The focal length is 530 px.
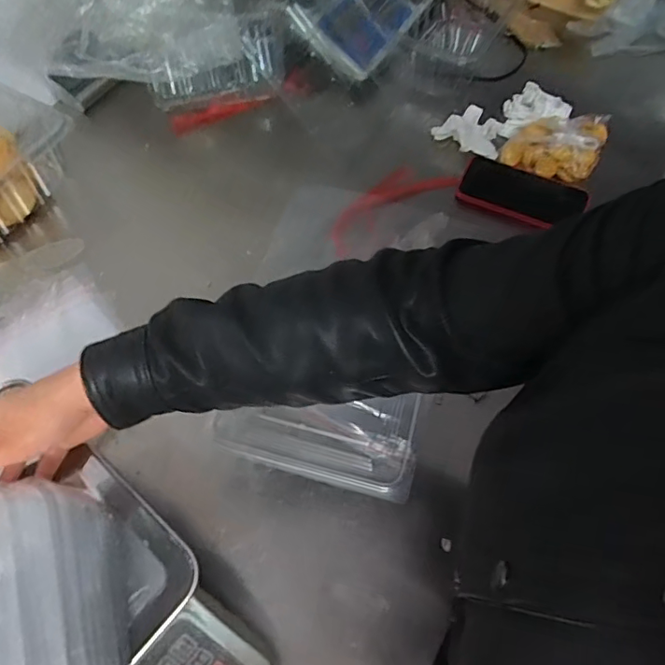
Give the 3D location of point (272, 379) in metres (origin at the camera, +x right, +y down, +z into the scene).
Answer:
(-0.039, 0.030, 0.344)

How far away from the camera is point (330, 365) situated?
1.106 feet

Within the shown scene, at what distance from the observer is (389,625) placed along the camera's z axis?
47.3 centimetres

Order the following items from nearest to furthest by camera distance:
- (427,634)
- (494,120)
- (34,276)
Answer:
1. (427,634)
2. (34,276)
3. (494,120)

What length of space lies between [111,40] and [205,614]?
0.574 meters

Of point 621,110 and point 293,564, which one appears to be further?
point 621,110

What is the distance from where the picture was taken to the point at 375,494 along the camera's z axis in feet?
1.740

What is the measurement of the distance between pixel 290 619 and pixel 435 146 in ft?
2.028

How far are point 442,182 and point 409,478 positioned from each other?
1.276 ft

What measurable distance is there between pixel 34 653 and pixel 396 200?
0.589m

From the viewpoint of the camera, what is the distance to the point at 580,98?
814 mm

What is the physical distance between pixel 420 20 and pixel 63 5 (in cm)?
54.0

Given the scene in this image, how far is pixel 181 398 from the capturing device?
35.5cm

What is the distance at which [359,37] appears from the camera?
714mm

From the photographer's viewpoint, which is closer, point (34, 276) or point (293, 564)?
point (293, 564)

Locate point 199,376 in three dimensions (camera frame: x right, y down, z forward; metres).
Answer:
(-0.084, 0.028, 0.339)

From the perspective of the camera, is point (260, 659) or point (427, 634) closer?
point (260, 659)

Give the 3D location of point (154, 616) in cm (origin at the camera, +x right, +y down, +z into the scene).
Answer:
(-12.1, 19.3, 36.2)

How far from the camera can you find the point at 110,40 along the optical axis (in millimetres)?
579

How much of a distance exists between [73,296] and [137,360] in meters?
0.331

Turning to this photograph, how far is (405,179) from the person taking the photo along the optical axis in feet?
2.396

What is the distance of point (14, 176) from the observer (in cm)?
63.3

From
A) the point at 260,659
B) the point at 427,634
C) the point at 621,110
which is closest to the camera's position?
the point at 260,659
